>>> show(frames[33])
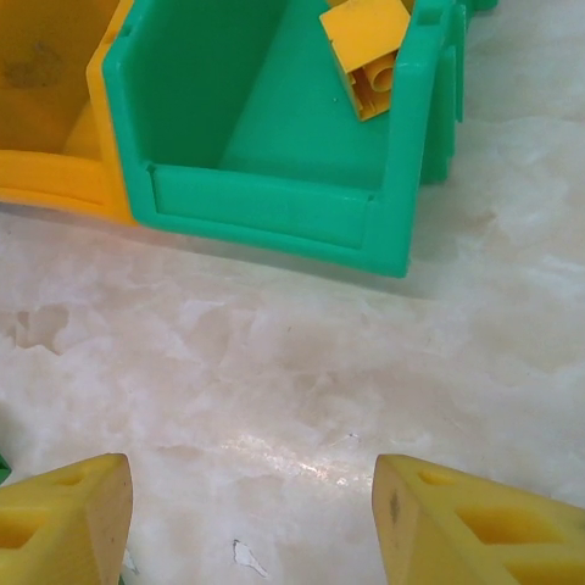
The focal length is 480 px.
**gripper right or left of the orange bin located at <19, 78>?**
right

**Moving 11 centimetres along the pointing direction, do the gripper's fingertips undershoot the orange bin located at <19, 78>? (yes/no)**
Yes.

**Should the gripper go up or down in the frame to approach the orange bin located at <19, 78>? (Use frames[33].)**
up

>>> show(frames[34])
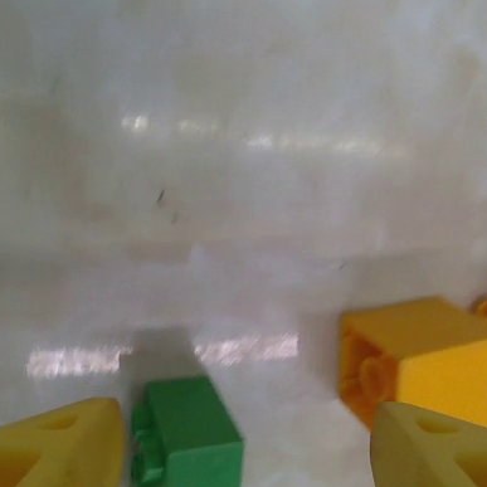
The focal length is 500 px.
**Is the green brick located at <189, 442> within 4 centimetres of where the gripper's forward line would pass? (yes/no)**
Yes.

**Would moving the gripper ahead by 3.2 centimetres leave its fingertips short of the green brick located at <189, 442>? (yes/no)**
No.

